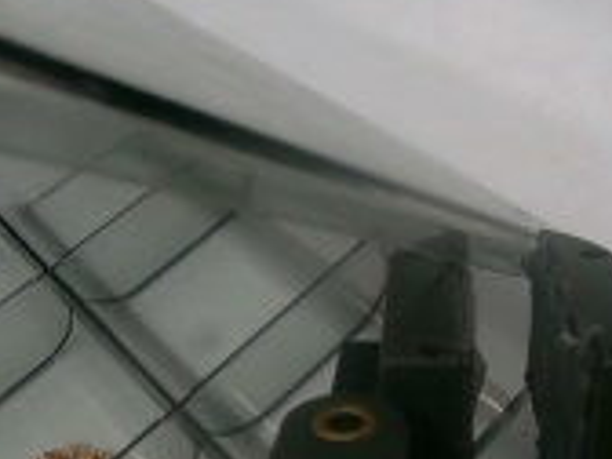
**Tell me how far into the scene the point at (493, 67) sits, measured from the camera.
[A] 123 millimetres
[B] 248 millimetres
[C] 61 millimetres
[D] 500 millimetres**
B

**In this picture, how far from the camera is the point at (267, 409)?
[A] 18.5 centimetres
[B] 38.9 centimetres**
A

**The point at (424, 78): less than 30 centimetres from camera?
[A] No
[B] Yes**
B

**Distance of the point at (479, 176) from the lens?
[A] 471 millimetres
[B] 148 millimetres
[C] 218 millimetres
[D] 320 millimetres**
C

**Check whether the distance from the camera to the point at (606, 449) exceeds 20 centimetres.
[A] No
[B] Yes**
A

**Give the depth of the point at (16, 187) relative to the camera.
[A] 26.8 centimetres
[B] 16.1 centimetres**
A

